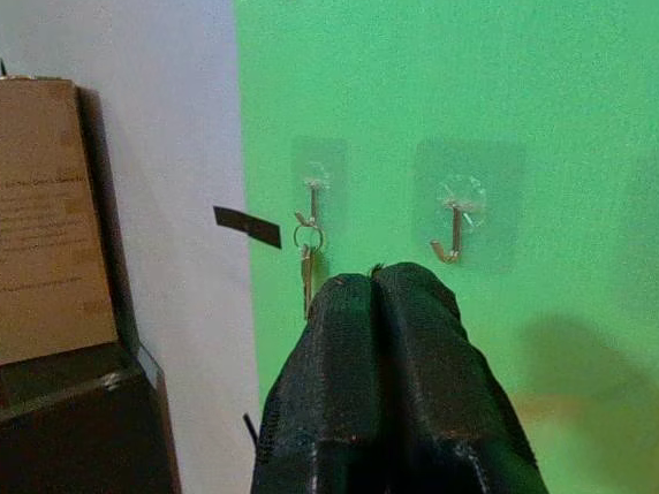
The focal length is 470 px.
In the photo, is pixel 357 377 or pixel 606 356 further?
pixel 606 356

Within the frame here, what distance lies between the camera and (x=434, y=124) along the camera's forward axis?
19.2 cm

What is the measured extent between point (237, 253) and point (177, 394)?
13.68 inches

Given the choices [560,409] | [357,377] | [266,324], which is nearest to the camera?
[357,377]

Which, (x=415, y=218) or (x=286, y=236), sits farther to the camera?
(x=286, y=236)

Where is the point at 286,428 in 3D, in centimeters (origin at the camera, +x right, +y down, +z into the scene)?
(-0.6, 2.4, 6.1)

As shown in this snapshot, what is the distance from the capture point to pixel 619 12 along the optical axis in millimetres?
134

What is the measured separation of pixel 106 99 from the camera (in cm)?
60.9

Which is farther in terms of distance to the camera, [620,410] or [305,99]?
[305,99]

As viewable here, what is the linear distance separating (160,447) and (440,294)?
724mm

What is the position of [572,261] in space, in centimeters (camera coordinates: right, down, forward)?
(8.3, 0.5, 15.8)

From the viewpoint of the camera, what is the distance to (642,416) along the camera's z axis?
0.149 metres

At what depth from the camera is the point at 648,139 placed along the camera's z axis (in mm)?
134

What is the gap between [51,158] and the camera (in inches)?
24.59

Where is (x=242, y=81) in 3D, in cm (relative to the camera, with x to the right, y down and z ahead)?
(-5.9, -11.3, 31.5)

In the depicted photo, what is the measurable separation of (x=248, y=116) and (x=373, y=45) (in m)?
0.132

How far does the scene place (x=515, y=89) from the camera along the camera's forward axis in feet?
0.532

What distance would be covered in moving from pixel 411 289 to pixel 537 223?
0.100 meters

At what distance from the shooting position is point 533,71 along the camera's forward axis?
156 millimetres

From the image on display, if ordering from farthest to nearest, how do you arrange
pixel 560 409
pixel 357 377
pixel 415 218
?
1. pixel 415 218
2. pixel 560 409
3. pixel 357 377

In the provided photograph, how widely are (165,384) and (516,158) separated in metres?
0.634

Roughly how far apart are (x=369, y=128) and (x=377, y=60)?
3.1cm

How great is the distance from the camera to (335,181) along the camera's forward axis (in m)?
0.252
